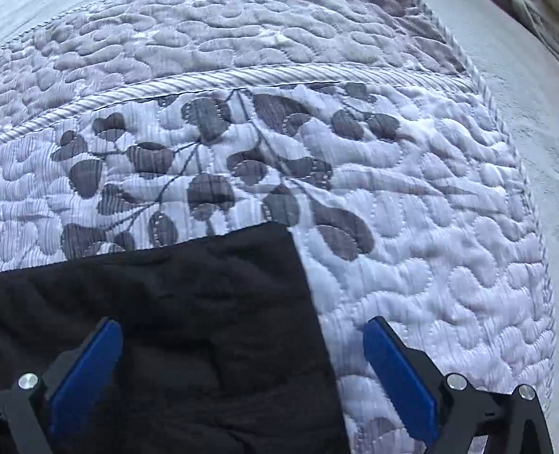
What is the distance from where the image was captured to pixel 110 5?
0.566ft

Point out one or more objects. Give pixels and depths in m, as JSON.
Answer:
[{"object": "bedspread", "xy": [408, 164], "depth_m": 0.138}, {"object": "pants", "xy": [192, 332], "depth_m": 0.103}]

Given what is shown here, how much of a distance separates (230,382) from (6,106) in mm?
238

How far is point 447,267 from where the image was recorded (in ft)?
0.401

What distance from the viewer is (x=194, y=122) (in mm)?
134

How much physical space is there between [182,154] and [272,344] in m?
0.092

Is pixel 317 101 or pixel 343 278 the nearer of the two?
pixel 343 278

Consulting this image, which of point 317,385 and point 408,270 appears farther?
point 408,270

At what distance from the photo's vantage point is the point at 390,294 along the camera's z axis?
11.5cm

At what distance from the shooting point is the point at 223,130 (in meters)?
0.134

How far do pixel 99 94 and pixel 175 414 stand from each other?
17.1 cm

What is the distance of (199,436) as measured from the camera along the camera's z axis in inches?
3.46

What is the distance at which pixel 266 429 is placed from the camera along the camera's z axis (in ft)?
0.301

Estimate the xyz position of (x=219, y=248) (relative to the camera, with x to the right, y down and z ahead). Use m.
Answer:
(-0.024, 0.009, 0.115)

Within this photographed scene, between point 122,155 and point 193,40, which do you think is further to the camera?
point 193,40

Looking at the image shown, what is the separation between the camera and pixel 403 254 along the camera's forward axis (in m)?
0.122

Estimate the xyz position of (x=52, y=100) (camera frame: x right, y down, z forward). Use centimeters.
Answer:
(-14.2, -8.5, 13.4)

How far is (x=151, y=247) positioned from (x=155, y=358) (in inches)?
1.79
